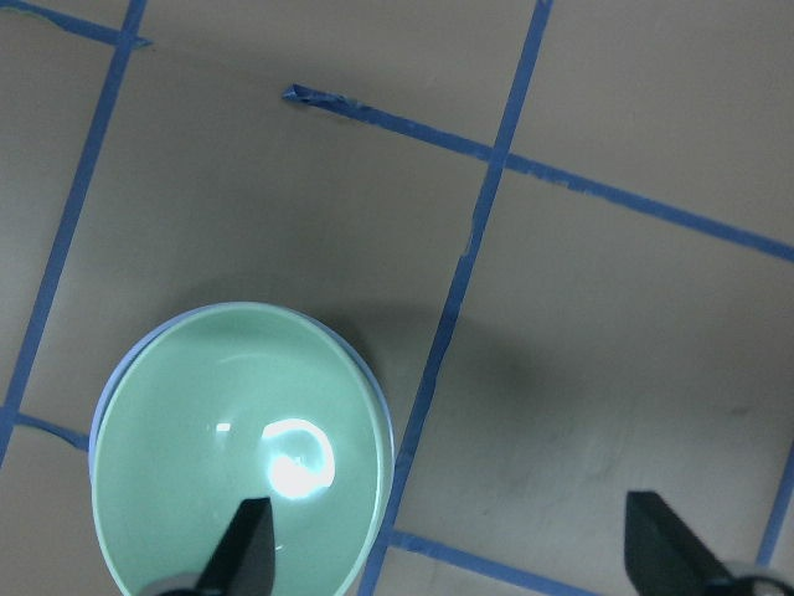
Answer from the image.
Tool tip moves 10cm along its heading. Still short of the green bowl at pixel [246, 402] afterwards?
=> Yes.
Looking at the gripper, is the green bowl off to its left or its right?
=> Left, that's it.
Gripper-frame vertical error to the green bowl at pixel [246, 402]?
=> Move 2.5cm down.
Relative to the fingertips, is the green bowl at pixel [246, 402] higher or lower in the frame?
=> In the frame, the green bowl at pixel [246, 402] appears higher than the fingertips.
